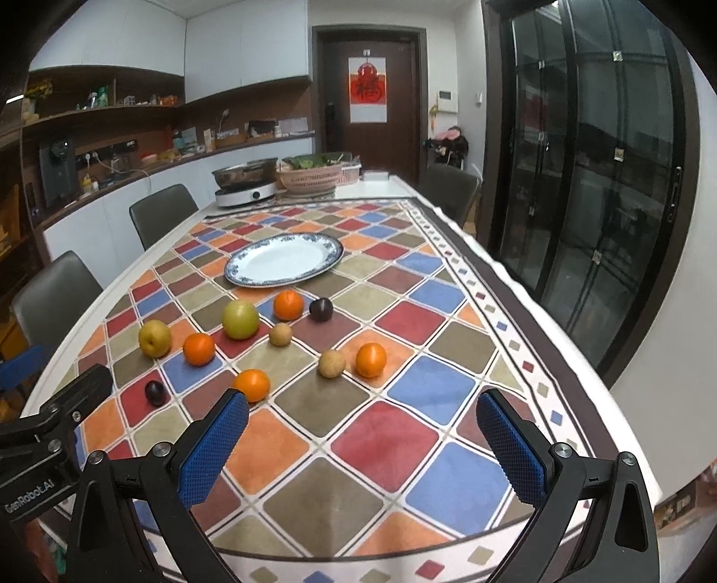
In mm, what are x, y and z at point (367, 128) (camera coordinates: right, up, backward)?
(38, 1609, -2086)

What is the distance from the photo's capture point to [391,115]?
2028 mm

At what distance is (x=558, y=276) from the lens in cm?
125.6

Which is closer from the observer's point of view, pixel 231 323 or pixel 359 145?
pixel 231 323

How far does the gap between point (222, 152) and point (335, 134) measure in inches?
39.18

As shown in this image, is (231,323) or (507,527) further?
(231,323)

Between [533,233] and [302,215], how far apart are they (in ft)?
4.844

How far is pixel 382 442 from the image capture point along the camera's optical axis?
21.0 centimetres

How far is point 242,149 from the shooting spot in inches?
66.77

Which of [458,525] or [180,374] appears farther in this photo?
[180,374]

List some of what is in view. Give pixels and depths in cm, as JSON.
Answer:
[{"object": "checked cloth", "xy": [381, 435], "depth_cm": 21.5}]

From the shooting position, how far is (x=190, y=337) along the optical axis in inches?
10.66

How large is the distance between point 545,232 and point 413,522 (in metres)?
1.699

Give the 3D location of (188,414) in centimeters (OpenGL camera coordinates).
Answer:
(-17.5, -10.5, -22.3)

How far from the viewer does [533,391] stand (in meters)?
0.238

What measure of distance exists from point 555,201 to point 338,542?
170.1 centimetres

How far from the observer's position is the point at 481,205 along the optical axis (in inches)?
73.29

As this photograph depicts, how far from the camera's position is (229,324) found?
0.297m
